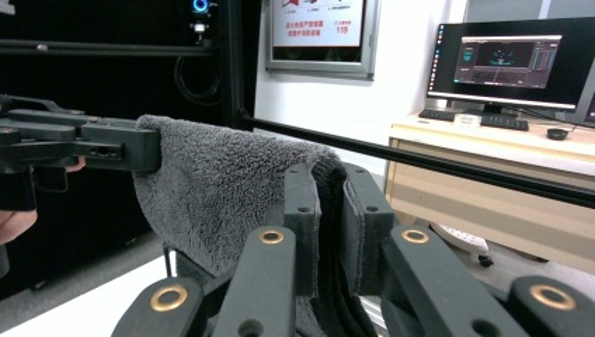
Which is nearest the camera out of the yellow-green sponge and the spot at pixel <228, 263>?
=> Not in the image
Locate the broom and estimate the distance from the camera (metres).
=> Not in view
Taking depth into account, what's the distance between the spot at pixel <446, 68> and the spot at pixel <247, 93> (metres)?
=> ~1.02 meters
